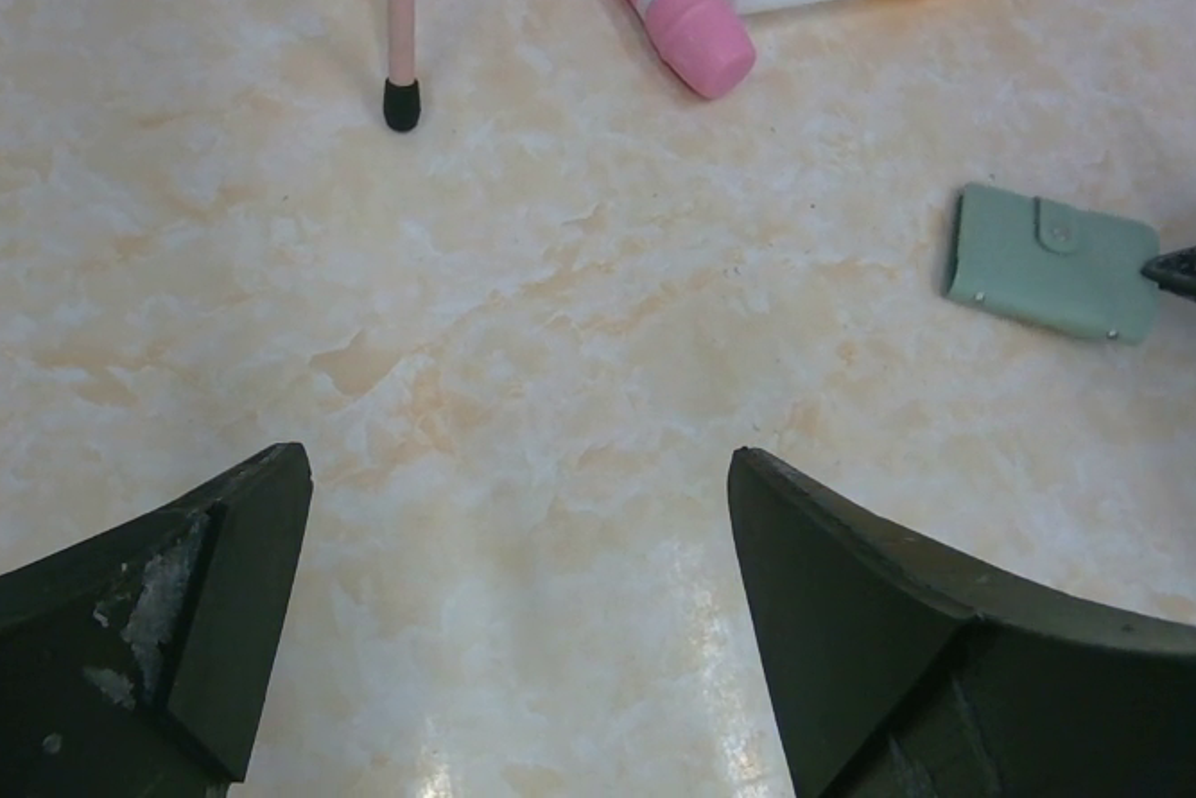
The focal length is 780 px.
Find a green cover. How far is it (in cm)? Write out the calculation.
Position in the image: (1051, 259)
Edge pixels: (956, 243), (1156, 290)
Size in the image = sqrt((1156 - 956)^2 + (290 - 243)^2) = 205 px
Real size ≈ 11.0 cm
Depth = focal length * real size / size in the image = 780 * 11.0 / 205 = 41.9 cm
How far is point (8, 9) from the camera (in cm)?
40.4
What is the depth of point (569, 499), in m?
0.369
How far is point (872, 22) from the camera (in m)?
0.501
